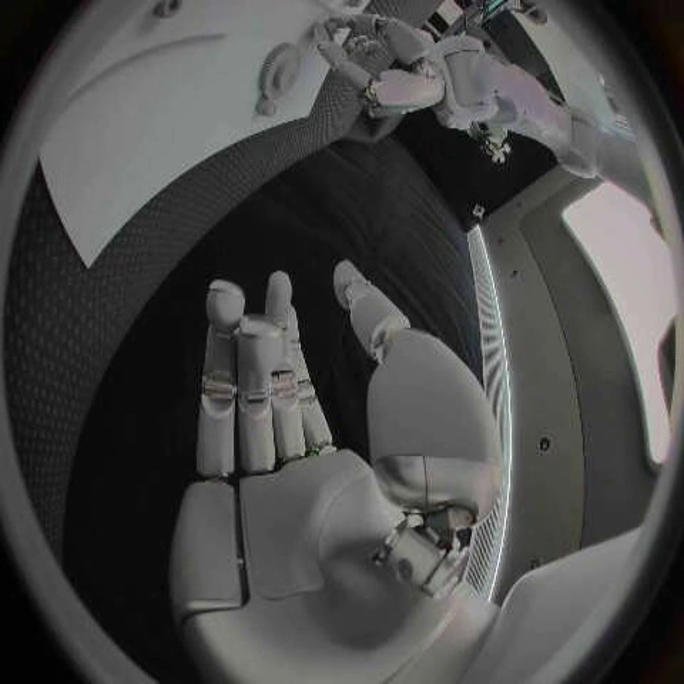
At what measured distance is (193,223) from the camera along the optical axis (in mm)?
191

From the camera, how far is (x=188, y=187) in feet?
0.483

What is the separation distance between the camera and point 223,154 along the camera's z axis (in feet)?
0.534

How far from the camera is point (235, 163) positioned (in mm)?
196

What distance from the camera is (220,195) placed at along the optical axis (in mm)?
213
